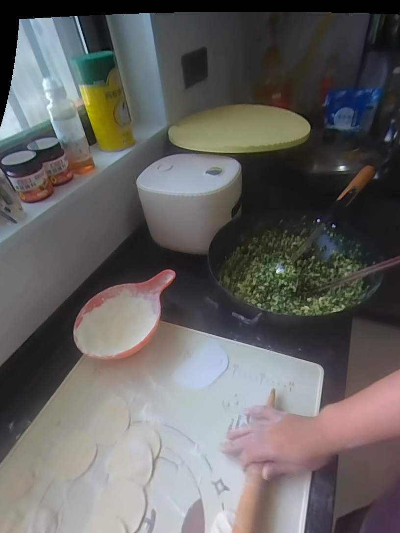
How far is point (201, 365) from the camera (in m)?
0.555
